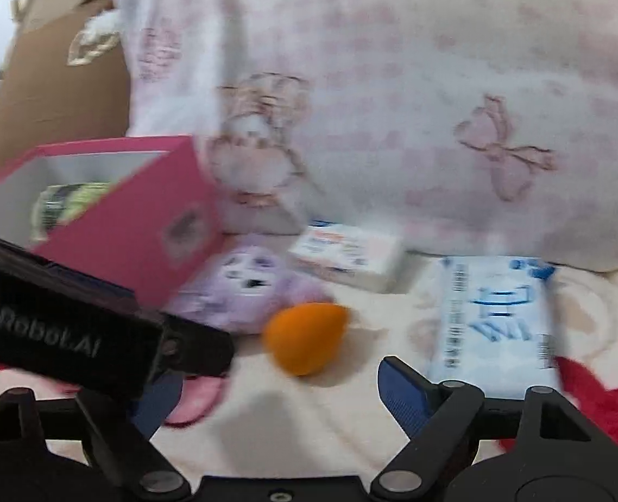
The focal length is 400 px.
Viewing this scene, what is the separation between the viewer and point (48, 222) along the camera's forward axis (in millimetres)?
359

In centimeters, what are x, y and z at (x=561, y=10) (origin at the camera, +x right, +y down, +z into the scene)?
(19.4, -18.4, 22.2)

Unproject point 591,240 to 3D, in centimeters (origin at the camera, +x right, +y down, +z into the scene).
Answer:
(20.7, -1.1, 24.4)

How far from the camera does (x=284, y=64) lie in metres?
0.341

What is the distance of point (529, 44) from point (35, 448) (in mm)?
344

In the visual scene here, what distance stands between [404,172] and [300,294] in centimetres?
12.3

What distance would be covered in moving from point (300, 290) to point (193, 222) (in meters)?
0.125

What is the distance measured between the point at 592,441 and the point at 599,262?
255 millimetres

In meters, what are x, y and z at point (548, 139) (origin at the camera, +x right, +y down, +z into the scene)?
(0.168, -0.079, 0.241)

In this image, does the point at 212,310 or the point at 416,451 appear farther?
the point at 212,310

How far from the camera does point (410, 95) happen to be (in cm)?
28.9

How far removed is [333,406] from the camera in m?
0.214

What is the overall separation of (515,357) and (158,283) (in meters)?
0.258

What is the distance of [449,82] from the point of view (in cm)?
27.5

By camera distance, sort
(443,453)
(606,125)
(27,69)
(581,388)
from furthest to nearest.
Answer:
1. (27,69)
2. (606,125)
3. (581,388)
4. (443,453)

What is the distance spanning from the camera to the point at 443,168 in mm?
279

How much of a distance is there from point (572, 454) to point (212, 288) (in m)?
0.237

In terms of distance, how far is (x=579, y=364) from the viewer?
0.198 m

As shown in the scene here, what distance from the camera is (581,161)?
0.757 feet

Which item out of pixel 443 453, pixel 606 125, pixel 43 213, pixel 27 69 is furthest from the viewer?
pixel 27 69

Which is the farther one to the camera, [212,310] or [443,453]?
[212,310]

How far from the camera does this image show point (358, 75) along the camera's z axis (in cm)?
30.9

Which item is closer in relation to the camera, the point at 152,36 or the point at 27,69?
the point at 152,36
